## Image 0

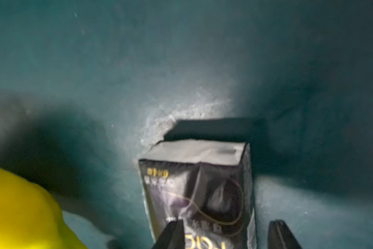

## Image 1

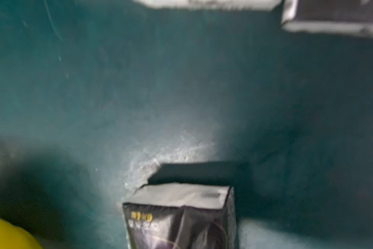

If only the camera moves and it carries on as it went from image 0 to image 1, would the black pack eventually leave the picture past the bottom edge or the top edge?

the bottom edge

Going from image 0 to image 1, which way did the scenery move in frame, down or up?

down

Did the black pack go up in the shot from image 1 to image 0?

yes

